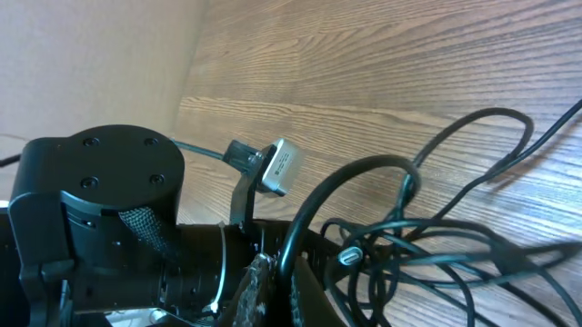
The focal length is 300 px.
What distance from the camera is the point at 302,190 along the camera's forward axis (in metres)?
0.453

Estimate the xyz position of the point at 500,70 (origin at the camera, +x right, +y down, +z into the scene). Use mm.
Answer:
(211, -91, 291)

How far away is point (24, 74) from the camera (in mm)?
655

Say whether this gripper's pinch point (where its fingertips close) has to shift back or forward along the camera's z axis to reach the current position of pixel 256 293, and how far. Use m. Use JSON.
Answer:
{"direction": "back", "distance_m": 0.028}

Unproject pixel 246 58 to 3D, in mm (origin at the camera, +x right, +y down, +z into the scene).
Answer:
(-92, -228, 650)

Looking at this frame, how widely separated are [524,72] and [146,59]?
834mm

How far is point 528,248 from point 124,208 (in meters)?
0.308

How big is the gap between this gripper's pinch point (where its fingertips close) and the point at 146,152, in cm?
9.6

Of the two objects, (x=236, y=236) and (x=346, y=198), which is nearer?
(x=236, y=236)

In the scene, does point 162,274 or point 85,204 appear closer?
point 85,204

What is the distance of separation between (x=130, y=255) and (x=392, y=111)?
1.061 ft

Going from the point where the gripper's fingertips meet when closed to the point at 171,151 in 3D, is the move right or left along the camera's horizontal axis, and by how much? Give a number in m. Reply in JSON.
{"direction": "left", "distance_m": 0.061}

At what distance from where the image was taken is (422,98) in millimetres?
344

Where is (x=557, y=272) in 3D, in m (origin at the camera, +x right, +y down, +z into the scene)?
(0.216, 0.089, 0.235)

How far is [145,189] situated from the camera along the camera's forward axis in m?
0.131

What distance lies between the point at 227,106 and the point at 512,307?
23.16 inches

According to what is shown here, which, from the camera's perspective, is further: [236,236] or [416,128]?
[416,128]

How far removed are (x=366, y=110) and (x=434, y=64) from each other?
0.095 m

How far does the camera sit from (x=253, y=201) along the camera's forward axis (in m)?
0.223

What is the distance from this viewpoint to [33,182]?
11.7cm

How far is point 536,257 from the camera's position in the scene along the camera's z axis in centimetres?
24.6

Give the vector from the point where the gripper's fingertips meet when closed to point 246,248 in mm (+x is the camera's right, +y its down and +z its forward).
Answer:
(-29, 27, 114)

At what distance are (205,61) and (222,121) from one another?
0.238 m

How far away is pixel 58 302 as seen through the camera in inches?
6.12

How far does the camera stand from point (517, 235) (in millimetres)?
257

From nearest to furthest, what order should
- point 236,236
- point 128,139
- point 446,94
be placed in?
point 128,139, point 236,236, point 446,94

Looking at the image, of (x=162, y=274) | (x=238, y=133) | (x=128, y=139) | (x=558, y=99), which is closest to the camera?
(x=128, y=139)
